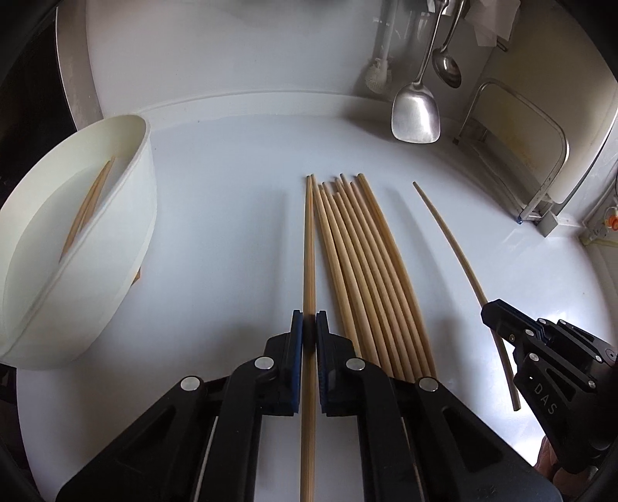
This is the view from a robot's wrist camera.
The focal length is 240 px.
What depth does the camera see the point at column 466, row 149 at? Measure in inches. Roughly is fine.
Estimated at 14 in.

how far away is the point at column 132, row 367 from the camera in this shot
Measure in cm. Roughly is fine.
Close to 12 cm.

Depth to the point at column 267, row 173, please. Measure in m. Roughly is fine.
About 0.24 m from the camera.

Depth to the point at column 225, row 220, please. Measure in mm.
It's roughly 195 mm from the lens.

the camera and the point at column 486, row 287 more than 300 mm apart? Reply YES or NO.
NO

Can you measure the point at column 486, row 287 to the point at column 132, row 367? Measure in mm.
My estimate is 305 mm.

